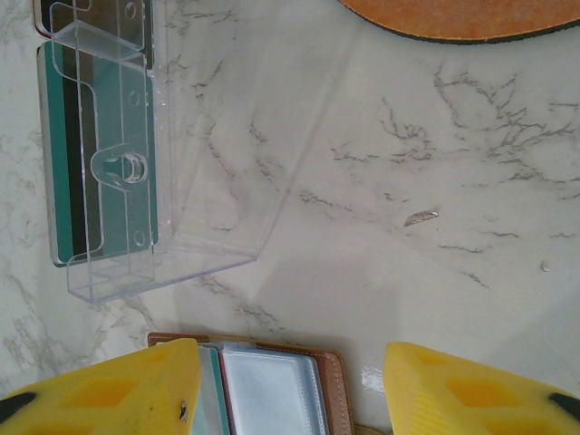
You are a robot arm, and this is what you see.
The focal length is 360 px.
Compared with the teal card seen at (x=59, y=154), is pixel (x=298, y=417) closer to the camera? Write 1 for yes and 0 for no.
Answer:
0
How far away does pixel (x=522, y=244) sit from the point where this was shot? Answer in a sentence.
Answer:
It's roughly 137 mm from the lens.
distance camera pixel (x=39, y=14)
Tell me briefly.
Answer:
Depth: 168 mm.
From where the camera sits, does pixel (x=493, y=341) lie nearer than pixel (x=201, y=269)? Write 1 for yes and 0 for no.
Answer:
1
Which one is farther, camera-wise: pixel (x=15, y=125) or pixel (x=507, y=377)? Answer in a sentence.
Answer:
Pixel (x=15, y=125) lies farther out.
